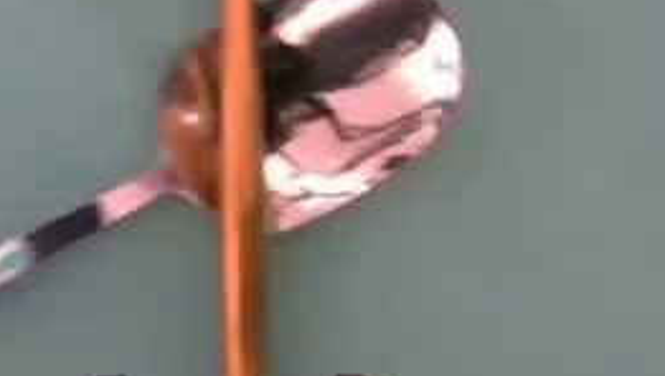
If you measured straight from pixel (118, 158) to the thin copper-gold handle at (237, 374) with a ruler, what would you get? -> 4.2 centimetres
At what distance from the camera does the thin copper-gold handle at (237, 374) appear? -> 13.8 centimetres
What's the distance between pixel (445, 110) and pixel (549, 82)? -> 2.0 centimetres
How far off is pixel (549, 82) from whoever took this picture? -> 15.4 centimetres
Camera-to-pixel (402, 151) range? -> 14.4 centimetres
